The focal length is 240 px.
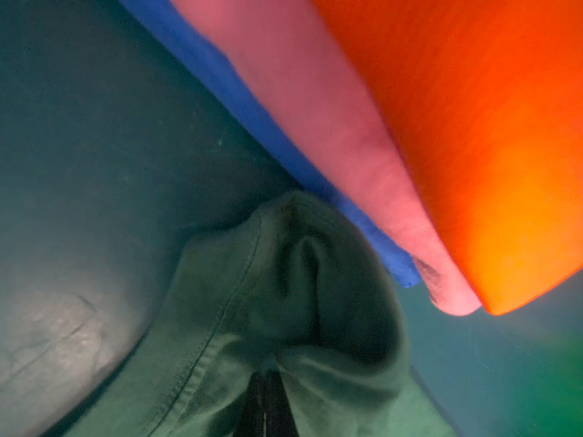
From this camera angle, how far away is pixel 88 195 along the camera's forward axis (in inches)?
2.89

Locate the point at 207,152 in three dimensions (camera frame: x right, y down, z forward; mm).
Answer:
(-31, -22, 87)

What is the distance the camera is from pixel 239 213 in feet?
0.314

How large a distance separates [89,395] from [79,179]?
0.250ft

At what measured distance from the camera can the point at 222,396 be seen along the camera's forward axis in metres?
0.092

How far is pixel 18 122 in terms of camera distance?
6.3 cm

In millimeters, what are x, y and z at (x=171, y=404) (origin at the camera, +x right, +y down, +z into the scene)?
(-46, 66, 87)

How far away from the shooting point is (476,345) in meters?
0.186

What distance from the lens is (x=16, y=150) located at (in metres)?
0.064

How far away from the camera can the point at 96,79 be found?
0.227 ft

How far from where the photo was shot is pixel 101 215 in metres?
0.076

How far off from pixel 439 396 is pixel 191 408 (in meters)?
0.172

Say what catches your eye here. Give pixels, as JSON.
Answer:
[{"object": "folded orange t-shirt", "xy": [486, 132]}]

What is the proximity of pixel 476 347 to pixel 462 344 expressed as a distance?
0.017 metres

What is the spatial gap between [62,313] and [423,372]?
7.77 inches
